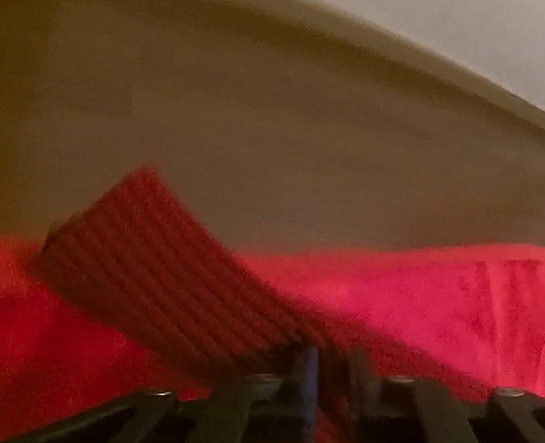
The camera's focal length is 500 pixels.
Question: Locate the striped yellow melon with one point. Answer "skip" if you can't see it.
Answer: skip

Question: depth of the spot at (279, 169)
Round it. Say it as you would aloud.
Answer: ninety-two centimetres

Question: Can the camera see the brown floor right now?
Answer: yes

